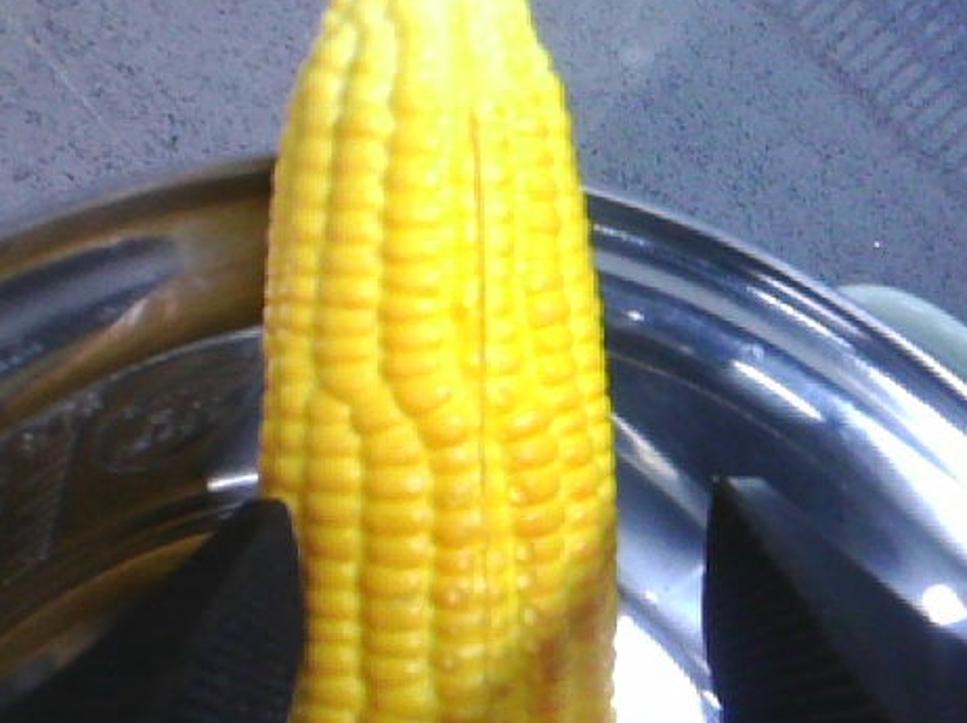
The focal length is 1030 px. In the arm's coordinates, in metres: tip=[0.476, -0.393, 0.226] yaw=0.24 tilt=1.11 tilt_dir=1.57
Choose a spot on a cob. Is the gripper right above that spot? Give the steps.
Cob: at (439, 436)
Where the gripper would land: (502, 552)
Gap right in the picture ≈ -0.013 m
Gap up in the picture ≈ 0.007 m
Picture right, in the arm's axes = (cos(yaw), sin(yaw)) = (cos(0.24), sin(0.24)) = (0.971, 0.238)
Picture up, in the arm's axes = (-sin(yaw), cos(yaw)) = (-0.238, 0.971)
Move = gap right × picture right + gap up × picture up = -0.013 × (0.971, 0.238) + 0.007 × (-0.238, 0.971) = (-0.014, 0.004) m
New position = tip + move = (0.476, -0.393) + (-0.014, 0.004) = (0.462, -0.389) m
Distance to move = √((-0.014)² + 0.004²) = 0.015 m
Lined up (within 0.02 m)? 0.015 < 0.02, so yes
